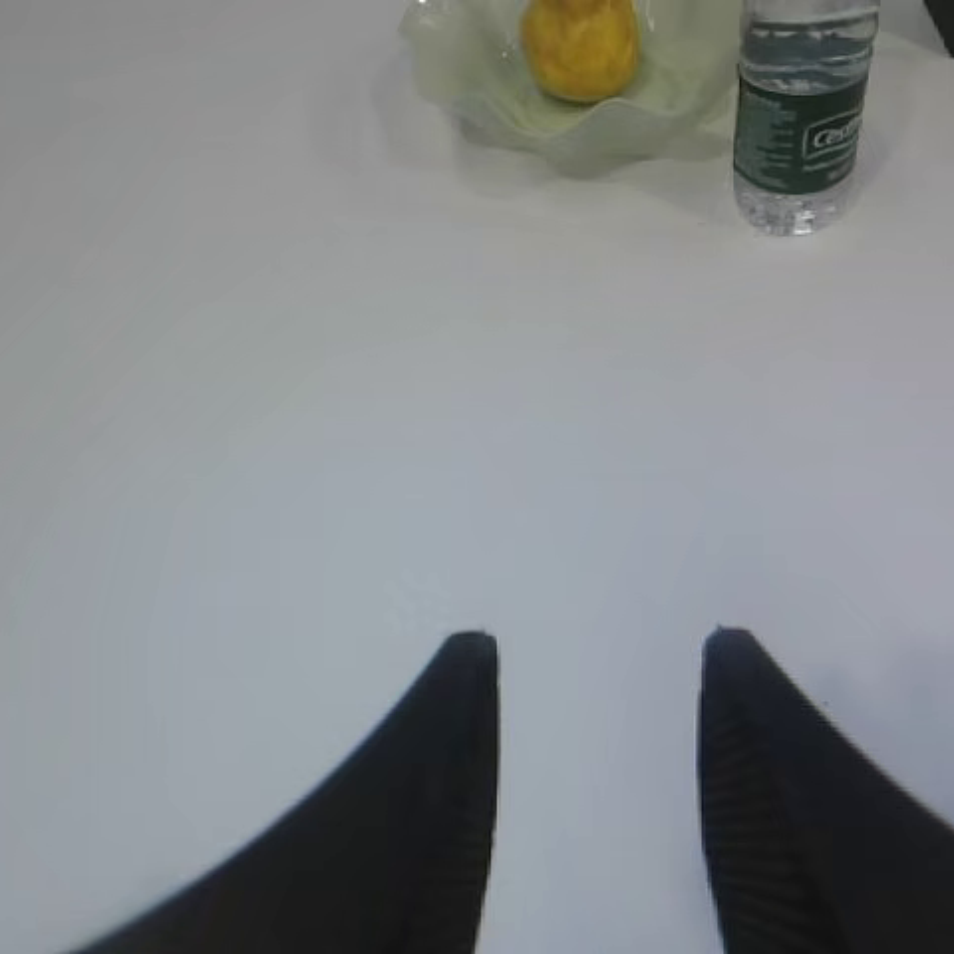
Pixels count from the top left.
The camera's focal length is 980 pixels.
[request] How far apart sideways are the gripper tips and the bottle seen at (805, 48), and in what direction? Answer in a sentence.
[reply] The left/right displacement of the bottle seen at (805, 48) relative to the tool tip is 3.6 inches to the right.
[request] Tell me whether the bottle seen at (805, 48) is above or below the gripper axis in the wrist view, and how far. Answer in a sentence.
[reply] Viewed through the wrist-mounted camera, the bottle seen at (805, 48) is displaced vertically from the gripper's boresight by 3.2 inches up.
